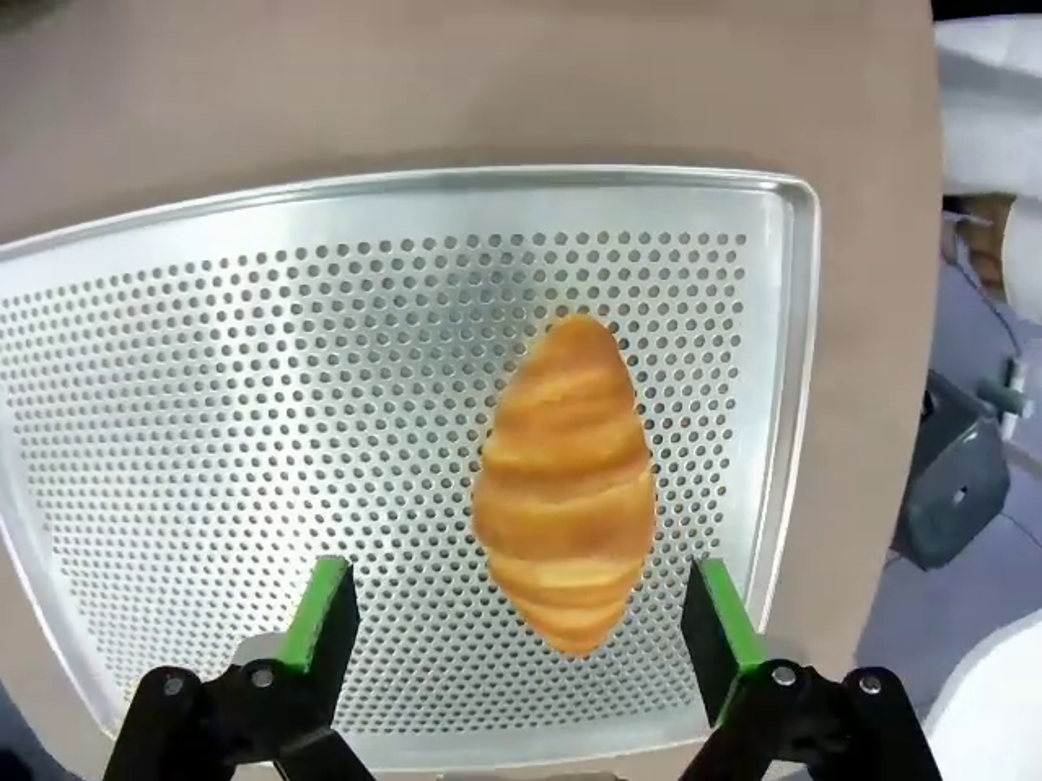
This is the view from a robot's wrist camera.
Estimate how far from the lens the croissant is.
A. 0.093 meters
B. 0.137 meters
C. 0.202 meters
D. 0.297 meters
C. 0.202 meters

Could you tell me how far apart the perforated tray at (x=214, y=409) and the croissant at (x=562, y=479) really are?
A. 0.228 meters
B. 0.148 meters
B. 0.148 meters

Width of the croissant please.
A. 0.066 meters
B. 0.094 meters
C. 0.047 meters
A. 0.066 meters

